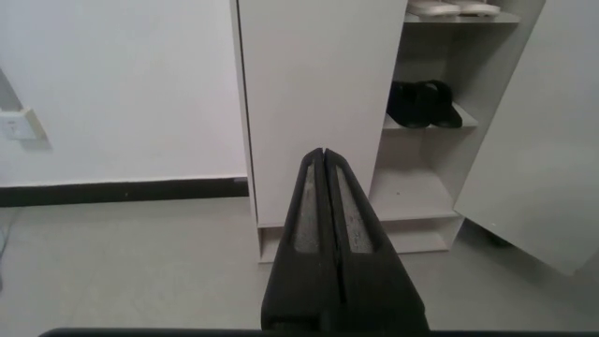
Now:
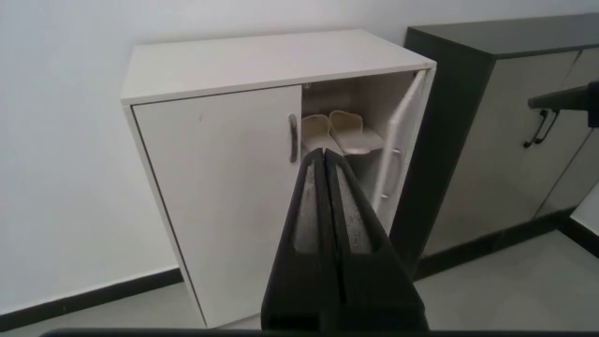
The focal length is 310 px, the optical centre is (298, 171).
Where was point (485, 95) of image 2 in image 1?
out of view
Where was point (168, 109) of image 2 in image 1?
out of view
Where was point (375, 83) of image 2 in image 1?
out of view
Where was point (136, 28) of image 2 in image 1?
out of view
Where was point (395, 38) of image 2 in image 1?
out of view
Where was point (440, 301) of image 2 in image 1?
[544, 274]
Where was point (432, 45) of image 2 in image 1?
out of view
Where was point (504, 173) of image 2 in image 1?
out of view
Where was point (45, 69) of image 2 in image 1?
out of view
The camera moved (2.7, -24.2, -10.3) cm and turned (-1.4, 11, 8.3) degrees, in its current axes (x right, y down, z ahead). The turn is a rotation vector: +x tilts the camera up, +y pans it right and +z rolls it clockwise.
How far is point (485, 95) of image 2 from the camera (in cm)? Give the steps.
Match in image 1: out of view, so can't triangulate
Depth ≈ 56.8 cm
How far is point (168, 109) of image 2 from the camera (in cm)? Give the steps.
Match in image 1: out of view, so can't triangulate
Depth ≈ 36.7 cm
